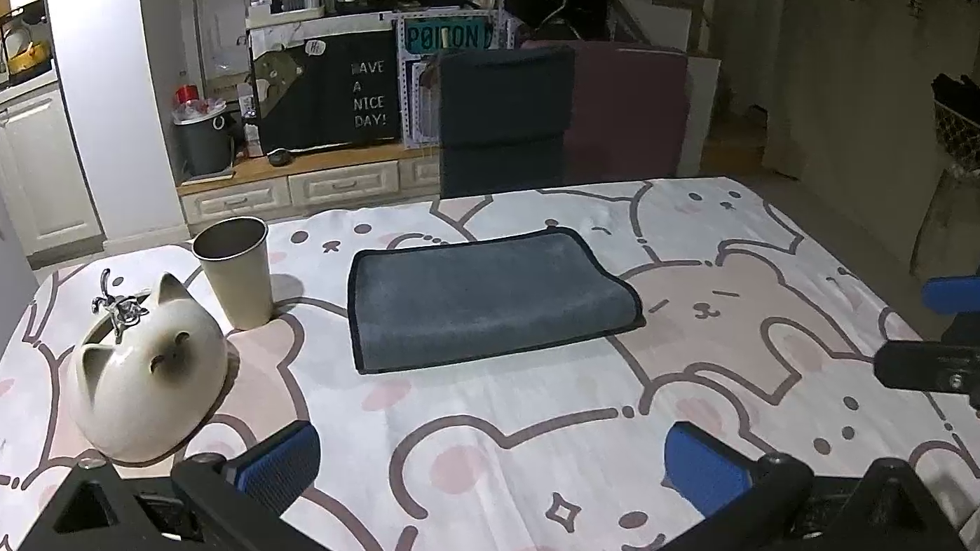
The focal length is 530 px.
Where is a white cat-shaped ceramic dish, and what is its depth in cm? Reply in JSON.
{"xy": [148, 381], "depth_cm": 36.5}
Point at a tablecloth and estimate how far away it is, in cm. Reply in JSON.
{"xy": [737, 325], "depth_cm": 55.9}
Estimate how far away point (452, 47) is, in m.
1.956
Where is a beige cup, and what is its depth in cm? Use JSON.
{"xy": [236, 272], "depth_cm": 48.0}
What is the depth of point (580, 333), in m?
0.530
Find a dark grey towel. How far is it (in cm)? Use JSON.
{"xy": [485, 297], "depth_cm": 56.9}
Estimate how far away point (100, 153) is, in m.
1.691
